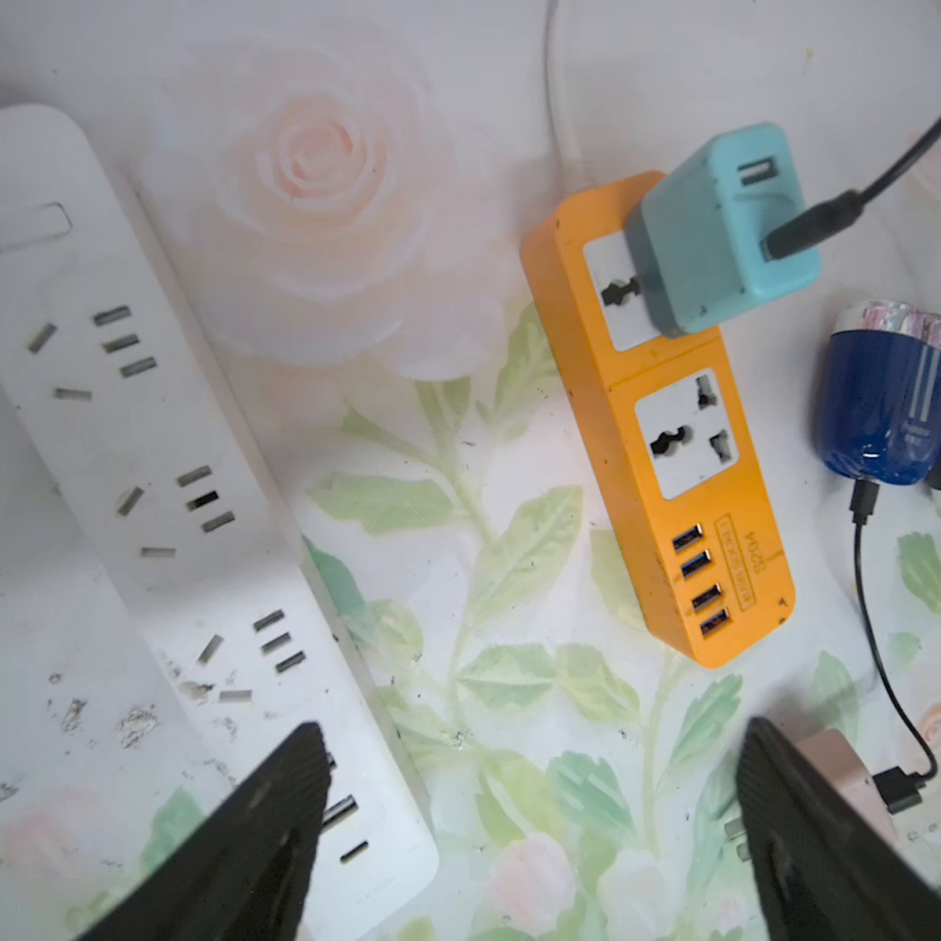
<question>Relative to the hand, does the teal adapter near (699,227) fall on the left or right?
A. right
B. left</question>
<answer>A</answer>
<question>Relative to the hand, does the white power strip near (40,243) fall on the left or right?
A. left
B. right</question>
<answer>A</answer>
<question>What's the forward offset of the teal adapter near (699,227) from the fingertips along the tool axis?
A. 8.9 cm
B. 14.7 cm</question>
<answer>A</answer>
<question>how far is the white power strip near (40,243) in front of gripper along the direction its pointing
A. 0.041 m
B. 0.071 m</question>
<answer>B</answer>
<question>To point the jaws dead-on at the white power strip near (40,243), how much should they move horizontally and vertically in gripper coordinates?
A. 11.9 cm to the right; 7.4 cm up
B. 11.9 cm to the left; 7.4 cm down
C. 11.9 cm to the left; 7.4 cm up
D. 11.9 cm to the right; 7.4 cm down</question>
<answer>C</answer>
